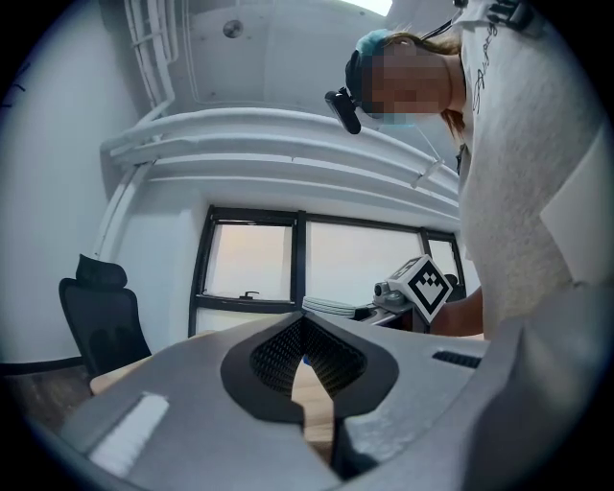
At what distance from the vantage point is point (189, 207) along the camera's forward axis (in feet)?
3.363

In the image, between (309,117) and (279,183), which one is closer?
(309,117)

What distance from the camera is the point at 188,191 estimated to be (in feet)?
3.524

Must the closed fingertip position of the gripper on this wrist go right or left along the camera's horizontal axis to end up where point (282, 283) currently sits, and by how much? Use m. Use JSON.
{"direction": "left", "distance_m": 0.187}

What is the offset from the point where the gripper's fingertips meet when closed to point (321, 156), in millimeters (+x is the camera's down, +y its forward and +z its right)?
(-696, 914, 146)

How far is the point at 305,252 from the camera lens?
1.317m

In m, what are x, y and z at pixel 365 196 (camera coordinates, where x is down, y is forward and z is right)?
(-0.427, 1.319, 0.618)

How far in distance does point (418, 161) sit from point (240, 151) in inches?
57.98

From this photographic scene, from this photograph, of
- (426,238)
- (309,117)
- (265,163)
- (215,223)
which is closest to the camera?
(309,117)

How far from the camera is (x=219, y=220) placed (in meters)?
1.322

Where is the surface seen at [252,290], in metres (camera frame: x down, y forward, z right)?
(0.457, 1.224, -0.443)

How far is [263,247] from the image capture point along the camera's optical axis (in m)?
1.367

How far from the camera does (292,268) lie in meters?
1.281

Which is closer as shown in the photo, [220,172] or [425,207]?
[220,172]

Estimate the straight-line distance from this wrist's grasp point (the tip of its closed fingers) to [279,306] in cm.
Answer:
117.7

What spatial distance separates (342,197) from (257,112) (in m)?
0.942

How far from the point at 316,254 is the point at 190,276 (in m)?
1.165

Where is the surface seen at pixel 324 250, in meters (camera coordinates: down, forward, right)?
(0.114, 1.438, 0.228)

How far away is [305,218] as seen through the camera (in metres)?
1.446

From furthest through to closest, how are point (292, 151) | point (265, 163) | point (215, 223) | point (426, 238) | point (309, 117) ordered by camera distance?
point (426, 238) → point (215, 223) → point (265, 163) → point (292, 151) → point (309, 117)

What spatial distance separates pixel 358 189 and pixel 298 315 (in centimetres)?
146.3

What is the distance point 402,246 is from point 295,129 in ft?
5.599

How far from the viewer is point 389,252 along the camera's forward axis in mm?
1526

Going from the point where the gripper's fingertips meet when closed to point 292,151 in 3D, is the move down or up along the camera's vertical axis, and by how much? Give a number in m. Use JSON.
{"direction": "up", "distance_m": 0.720}

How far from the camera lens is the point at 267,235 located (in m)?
1.412

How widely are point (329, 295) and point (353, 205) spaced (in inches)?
34.91
